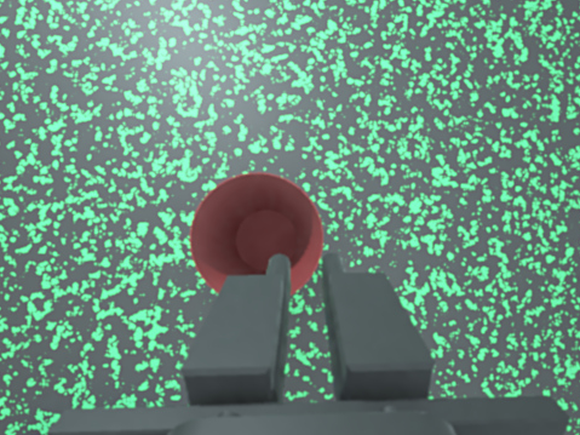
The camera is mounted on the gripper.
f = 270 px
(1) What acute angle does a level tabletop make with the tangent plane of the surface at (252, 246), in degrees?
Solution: 0°
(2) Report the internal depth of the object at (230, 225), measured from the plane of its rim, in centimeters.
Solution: 8 cm
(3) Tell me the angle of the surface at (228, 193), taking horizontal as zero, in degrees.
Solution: 78°
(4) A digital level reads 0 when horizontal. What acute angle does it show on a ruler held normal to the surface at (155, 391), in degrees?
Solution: 90°
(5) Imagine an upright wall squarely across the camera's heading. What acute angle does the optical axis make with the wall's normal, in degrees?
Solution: 84°
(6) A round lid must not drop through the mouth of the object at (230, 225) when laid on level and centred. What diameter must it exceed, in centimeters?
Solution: 9 cm
